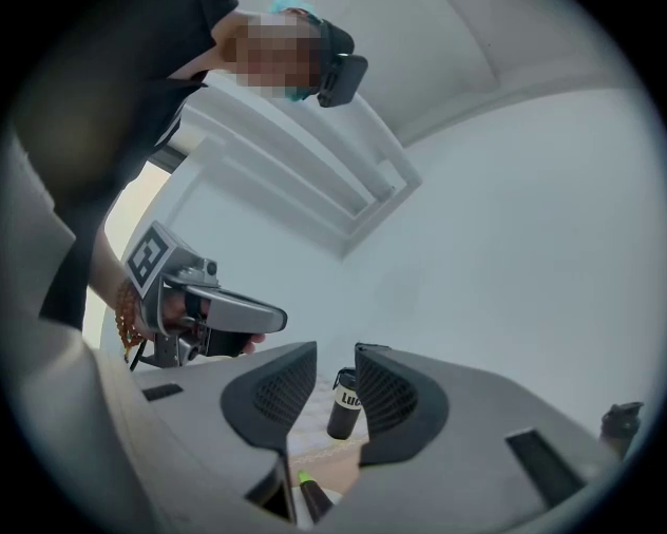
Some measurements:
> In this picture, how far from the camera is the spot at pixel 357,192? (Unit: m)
1.077
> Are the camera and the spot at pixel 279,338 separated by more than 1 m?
no
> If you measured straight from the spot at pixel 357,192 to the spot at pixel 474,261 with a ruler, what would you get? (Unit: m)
0.871
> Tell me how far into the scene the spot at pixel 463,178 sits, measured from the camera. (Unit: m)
0.589
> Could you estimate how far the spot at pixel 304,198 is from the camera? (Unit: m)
0.971
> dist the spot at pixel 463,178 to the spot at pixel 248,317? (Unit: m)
0.977
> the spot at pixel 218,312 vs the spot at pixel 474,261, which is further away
spot at pixel 474,261
